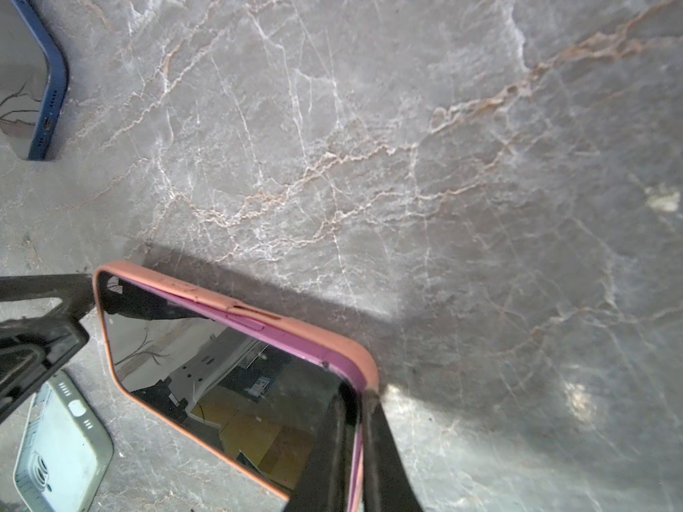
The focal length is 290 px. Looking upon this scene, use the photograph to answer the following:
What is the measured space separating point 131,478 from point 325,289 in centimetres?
20.8

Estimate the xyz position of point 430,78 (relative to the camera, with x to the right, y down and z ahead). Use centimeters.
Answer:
(2.7, -4.9, 8.3)

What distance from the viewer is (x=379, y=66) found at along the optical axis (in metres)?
0.088

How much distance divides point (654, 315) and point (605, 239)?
0.071ft

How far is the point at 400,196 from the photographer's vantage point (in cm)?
9.3

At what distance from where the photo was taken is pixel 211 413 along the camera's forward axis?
0.140 m

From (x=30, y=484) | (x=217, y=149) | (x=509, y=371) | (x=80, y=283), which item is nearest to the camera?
(x=509, y=371)

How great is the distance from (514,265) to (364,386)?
59mm

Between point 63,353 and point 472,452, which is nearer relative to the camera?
point 472,452

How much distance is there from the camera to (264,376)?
4.87 inches

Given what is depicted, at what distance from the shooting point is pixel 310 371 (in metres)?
0.114

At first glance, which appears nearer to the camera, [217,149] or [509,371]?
[509,371]

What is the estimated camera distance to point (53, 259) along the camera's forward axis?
199 millimetres

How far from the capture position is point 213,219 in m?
0.130

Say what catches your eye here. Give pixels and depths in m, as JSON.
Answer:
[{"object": "case", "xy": [180, 284], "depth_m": 0.133}]

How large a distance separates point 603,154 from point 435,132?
0.042 meters

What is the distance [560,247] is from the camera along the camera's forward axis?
0.252 feet

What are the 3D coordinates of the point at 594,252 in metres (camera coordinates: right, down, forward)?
(0.067, -0.001, 0.074)
